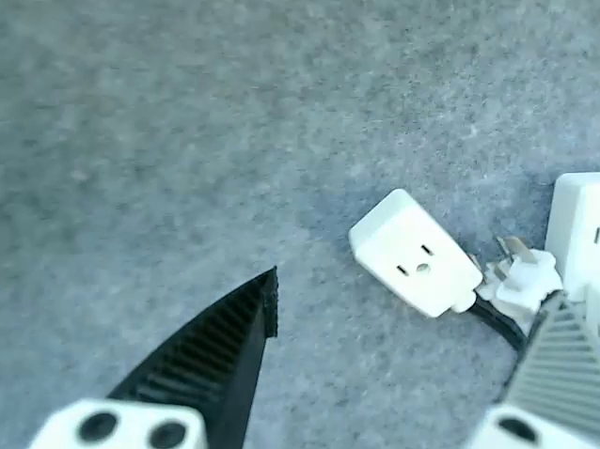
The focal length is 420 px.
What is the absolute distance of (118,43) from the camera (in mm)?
167

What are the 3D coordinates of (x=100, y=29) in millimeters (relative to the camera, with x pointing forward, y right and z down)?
(166, -78, -76)

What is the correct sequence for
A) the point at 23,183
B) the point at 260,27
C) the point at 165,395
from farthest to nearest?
the point at 23,183 > the point at 260,27 > the point at 165,395

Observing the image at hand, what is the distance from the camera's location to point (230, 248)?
0.603 ft

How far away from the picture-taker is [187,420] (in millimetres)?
74

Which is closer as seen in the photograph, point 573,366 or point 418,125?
point 573,366

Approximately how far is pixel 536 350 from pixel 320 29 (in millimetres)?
129

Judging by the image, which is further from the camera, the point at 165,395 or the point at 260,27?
the point at 260,27

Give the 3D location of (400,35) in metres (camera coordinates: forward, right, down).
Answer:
(0.159, 0.037, -0.070)

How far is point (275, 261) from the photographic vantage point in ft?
0.603

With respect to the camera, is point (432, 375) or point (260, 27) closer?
point (260, 27)

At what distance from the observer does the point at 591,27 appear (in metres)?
0.153

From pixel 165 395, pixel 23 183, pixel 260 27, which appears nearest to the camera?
pixel 165 395

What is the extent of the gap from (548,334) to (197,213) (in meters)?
0.134

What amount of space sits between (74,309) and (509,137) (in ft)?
0.659

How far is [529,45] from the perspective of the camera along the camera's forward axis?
15.6 cm

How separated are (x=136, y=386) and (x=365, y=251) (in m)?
0.093

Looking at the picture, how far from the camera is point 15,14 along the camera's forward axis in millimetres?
167

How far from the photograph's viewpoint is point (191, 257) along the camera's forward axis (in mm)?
186

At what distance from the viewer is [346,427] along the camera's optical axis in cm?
20.2

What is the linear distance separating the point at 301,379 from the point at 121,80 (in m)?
0.150

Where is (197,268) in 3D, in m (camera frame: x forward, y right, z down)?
(0.187, -0.045, 0.019)

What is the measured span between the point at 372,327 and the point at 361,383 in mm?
29
